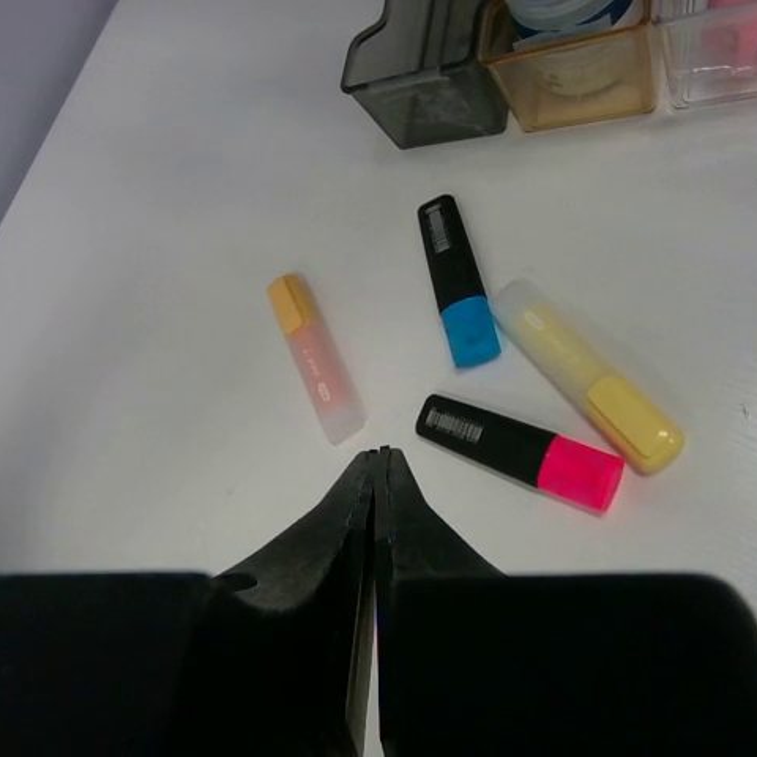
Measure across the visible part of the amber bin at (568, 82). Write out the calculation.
Real size ≈ 7.8 cm
Edges: (488, 66), (652, 66)
Size in pixels = 652 − 488 = 164 px
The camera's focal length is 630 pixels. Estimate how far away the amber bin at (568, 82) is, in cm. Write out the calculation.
Depth = focal length × real size ÷ size in pixels = 630 × 7.8 ÷ 164 = 30.0 cm
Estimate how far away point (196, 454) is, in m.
0.411
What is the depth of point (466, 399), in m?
0.331
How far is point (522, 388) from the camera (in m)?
0.318
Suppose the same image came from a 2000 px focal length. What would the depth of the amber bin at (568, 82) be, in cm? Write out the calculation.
Depth = focal length × real size ÷ size in pixels = 2000 × 7.8 ÷ 164 = 95.1 cm
